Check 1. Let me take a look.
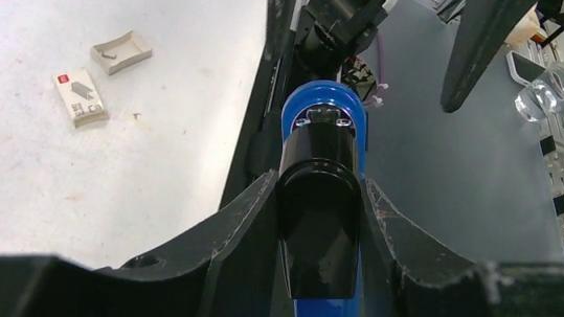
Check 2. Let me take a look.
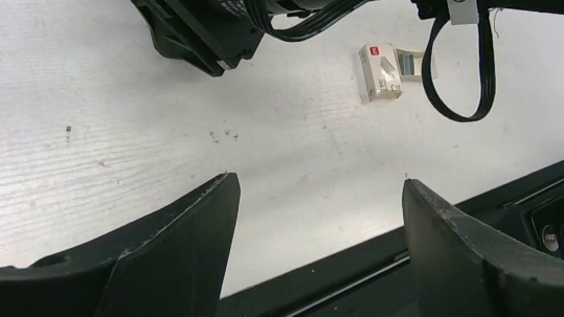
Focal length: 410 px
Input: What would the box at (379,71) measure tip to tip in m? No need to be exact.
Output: around 0.05 metres
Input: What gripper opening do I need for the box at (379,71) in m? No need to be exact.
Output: Approximately 0.03 metres.
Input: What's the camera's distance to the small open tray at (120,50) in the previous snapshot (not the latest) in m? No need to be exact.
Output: The small open tray at (120,50) in the previous snapshot (not the latest) sits about 0.44 metres away.
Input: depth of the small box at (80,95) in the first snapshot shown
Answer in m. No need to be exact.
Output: The small box at (80,95) in the first snapshot shown sits about 0.38 metres away.
